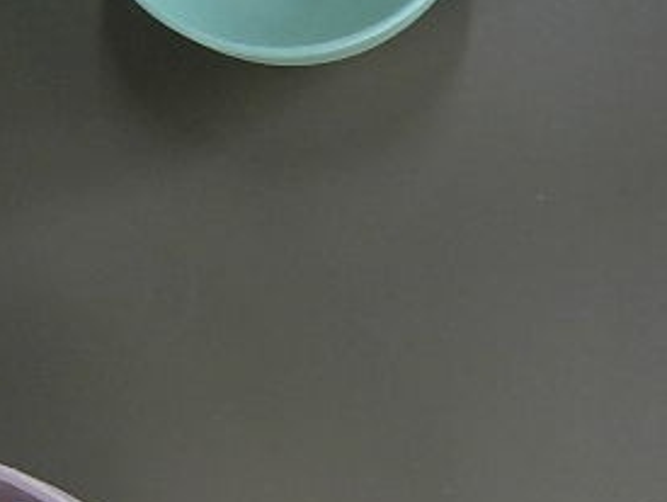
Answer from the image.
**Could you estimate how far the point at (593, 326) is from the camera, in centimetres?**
Depth: 38.9 cm.

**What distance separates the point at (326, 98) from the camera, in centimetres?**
The camera is 41.6 cm from the point at (326, 98).

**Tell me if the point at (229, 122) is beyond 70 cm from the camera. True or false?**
false

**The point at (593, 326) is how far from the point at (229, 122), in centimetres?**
~15.2 cm

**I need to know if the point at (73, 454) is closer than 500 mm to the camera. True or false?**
true

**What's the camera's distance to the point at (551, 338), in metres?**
About 0.391 m from the camera.

